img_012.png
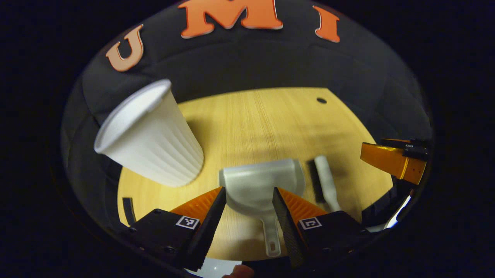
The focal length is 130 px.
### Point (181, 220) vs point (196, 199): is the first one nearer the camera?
Yes

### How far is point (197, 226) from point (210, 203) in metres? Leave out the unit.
0.045

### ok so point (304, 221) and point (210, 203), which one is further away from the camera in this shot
point (210, 203)

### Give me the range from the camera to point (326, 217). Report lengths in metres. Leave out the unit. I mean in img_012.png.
0.061

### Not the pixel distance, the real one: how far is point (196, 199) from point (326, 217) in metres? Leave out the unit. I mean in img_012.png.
0.124

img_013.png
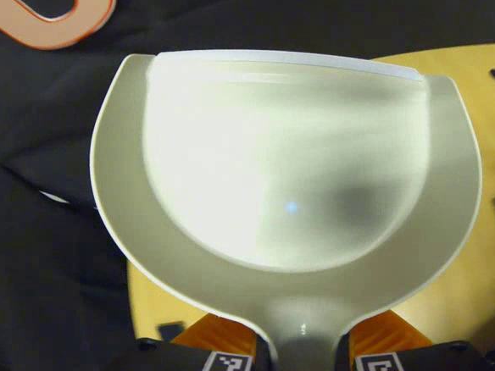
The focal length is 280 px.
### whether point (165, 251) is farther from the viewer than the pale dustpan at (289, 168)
No

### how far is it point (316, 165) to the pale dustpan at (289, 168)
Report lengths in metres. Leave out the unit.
0.015

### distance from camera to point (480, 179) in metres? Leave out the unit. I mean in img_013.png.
0.095

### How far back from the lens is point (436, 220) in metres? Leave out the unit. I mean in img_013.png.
0.112

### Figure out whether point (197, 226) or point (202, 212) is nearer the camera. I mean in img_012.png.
point (197, 226)

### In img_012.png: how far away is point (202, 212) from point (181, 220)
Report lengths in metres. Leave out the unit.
0.026

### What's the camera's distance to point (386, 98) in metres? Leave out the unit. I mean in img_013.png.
0.135

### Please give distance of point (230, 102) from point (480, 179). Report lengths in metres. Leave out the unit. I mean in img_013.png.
0.141

